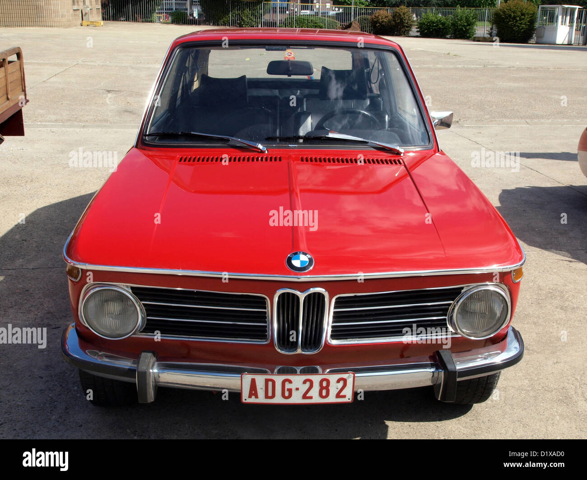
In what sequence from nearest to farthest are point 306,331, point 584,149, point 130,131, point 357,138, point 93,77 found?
1. point 306,331
2. point 357,138
3. point 584,149
4. point 130,131
5. point 93,77

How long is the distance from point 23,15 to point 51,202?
83.5ft

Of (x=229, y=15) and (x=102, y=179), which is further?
(x=229, y=15)

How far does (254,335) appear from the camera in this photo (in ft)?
8.26

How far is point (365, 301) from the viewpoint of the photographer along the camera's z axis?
8.18 feet

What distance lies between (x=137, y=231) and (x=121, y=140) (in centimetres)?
646

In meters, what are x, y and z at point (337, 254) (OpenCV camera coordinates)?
(0.18, 0.06, 2.46)

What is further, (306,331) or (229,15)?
(229,15)

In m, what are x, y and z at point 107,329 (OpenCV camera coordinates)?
(-0.81, 0.39, 2.54)

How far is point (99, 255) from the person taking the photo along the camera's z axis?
2.48m

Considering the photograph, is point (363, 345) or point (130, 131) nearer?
point (363, 345)

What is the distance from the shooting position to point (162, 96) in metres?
3.71

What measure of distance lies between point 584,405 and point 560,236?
2771 millimetres

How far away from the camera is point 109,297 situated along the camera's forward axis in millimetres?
2498

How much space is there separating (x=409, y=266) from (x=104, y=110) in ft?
30.4

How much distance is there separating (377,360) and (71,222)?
12.8 ft

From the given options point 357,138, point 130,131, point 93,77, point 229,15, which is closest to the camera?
point 357,138

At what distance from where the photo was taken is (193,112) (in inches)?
143

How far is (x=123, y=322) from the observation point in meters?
2.53

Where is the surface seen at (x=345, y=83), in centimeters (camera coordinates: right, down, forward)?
(34, -102, 381)

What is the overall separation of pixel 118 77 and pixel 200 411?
1211 cm

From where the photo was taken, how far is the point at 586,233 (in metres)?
5.66

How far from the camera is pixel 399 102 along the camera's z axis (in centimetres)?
379
